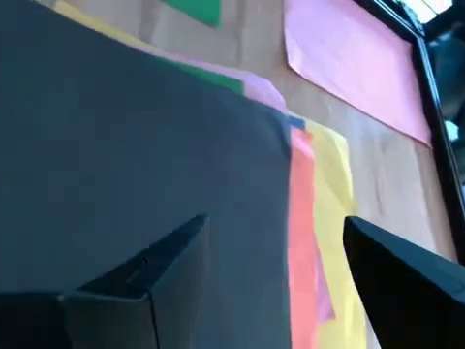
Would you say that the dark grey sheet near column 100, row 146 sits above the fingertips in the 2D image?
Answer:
Yes.
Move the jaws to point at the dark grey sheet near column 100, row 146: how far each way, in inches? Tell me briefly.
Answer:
Adjust 4.3 in left and 0.0 in up.
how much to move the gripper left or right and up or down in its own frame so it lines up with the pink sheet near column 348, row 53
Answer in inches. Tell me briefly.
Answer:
It's 5.1 in right and 2.4 in up.
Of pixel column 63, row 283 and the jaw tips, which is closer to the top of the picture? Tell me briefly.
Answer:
The jaw tips are nearer the top of the picture than pixel column 63, row 283.
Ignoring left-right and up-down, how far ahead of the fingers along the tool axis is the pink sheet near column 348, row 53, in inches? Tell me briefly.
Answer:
15.2 in ahead.
